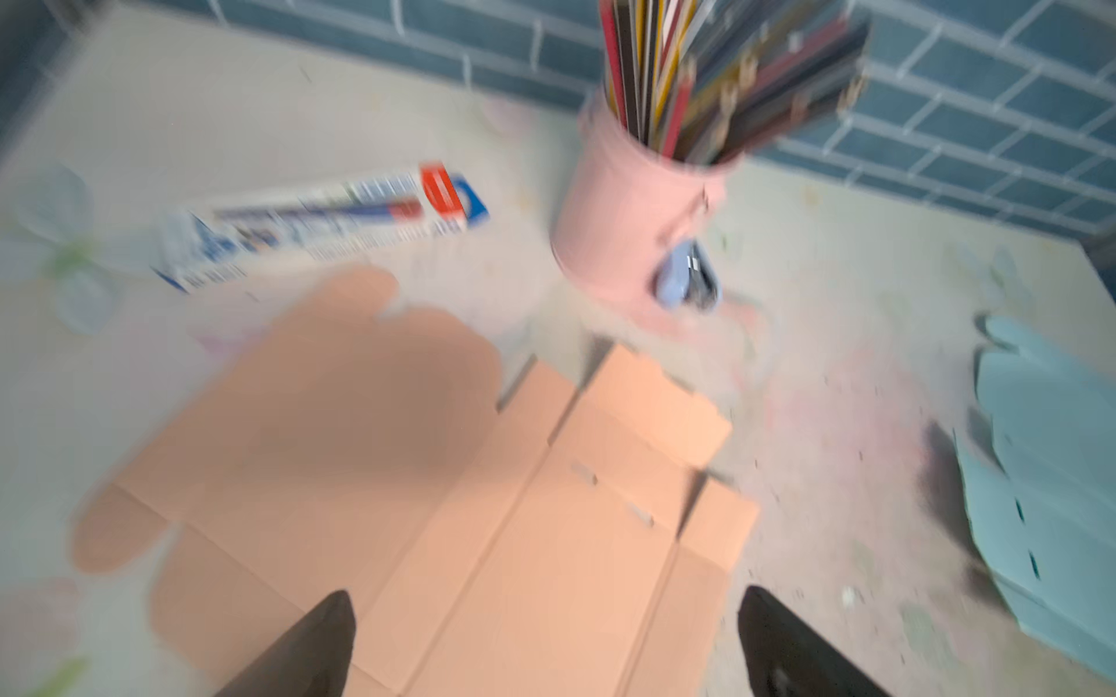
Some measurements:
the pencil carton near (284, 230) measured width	5.4cm.
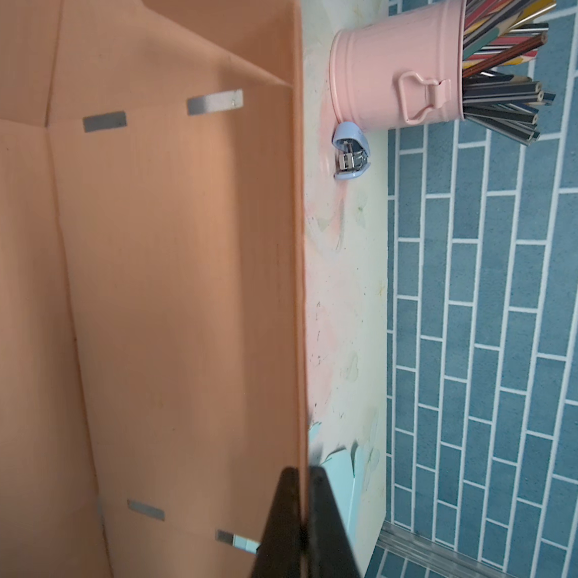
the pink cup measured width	11.5cm.
